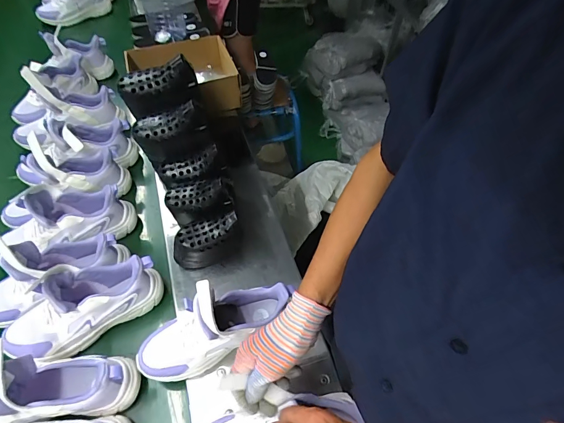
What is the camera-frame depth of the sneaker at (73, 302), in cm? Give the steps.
Edge pixels: (3, 348), (152, 262)
Real size across the line of sight ≈ 29.0 cm
Apparent size = √((152 − 3)² + (348 − 262)²) = 172 px
Focal length ≈ 340 px
Distance from the camera = focal length × real size / apparent size = 340 × 29.0 / 172 = 57.3 cm
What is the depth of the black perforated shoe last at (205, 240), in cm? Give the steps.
Edge pixels: (173, 254), (237, 232)
Real size across the line of sight ≈ 12.6 cm
Apparent size = √((237 − 173)² + (254 − 232)²) = 68 px
Distance from the camera = focal length × real size / apparent size = 340 × 12.6 / 68 = 63.0 cm
